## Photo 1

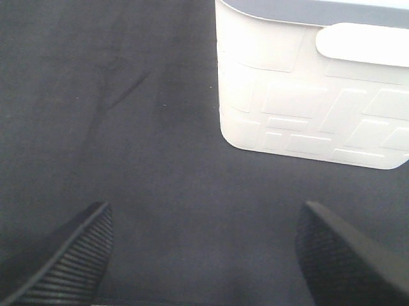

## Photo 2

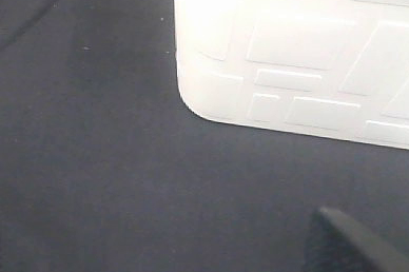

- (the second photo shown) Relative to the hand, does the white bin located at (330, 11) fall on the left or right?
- Right.
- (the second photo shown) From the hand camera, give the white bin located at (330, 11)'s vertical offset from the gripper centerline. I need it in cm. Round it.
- Up: 3 centimeters.
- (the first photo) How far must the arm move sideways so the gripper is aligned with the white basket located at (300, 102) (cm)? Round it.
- Right: 9 centimeters.
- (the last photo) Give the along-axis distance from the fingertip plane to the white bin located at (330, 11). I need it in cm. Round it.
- Around 15 centimeters.
